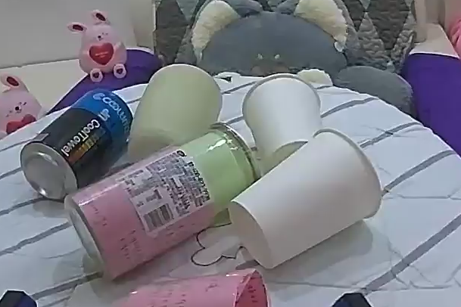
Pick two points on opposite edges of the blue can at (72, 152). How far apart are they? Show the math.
Actual span ≈ 12.0 cm
Endpoints: (33, 187), (127, 105)
Span in the image = √((127 - 33)² + (187 - 105)²) = 125 px
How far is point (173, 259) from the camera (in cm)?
32.8
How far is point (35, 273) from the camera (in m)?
0.34
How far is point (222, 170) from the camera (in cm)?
32.6
